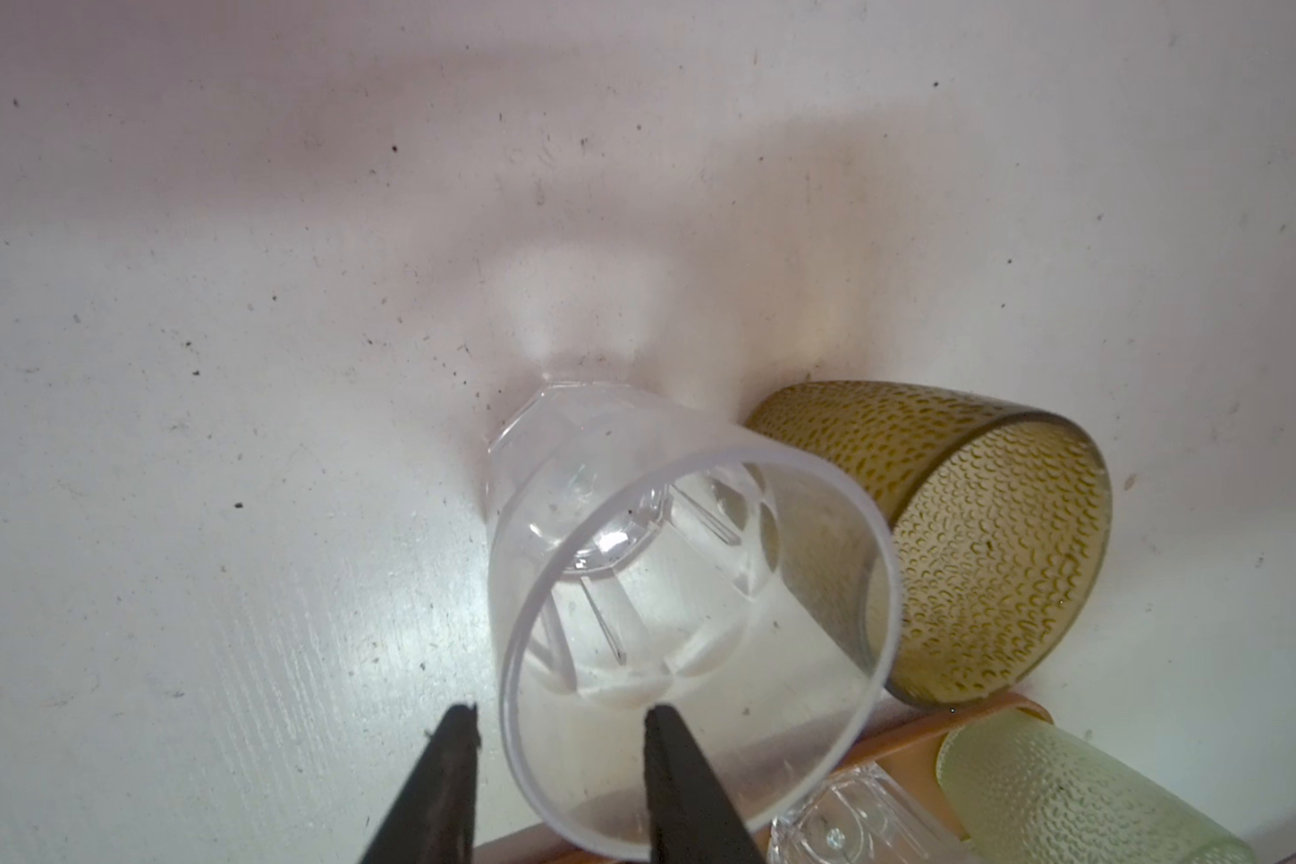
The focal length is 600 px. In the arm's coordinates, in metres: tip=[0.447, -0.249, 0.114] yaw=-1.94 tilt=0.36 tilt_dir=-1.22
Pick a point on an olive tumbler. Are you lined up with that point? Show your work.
Olive tumbler: at (986, 527)
Going straight down, the gripper lands at: (466, 503)
Error right in the image ~ 0.148 m
Error up in the image ~ -0.004 m
Image right, in the arm's axes = (cos(yaw), sin(yaw)) = (cos(-1.94), sin(-1.94)) = (-0.361, -0.933)
Image up, in the arm's axes = (-sin(yaw), cos(yaw)) = (0.933, -0.361)
Move = error right * image right + error up * image up = 0.148 * (-0.361, -0.933) + (-0.004) * (0.933, -0.361) = (-0.057, -0.137) m
Goal = tip + move = (0.447, -0.249) + (-0.057, -0.137) = (0.390, -0.386) m
Length of the move = sqrt((-0.057)**2 + (-0.137)**2) = 0.148 m
Lined up (within 0.02 m)? 0.148 >= 0.02, so no
